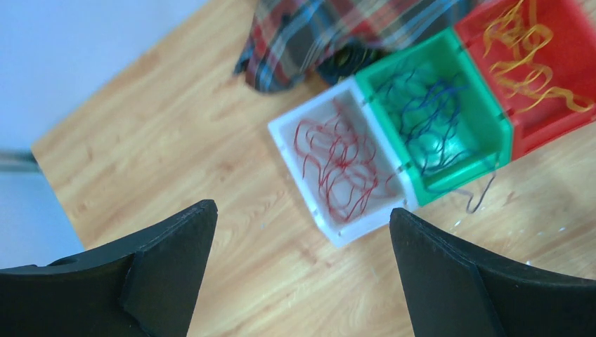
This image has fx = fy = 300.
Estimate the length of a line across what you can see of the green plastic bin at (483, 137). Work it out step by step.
Real size ~ 12.1 cm
Edge pixels: (389, 139), (488, 89)
Apparent size = sqrt((488 - 389)**2 + (139 - 89)**2) = 111 px
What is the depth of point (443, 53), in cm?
36.6
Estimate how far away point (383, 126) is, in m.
0.352
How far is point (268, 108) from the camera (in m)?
0.460
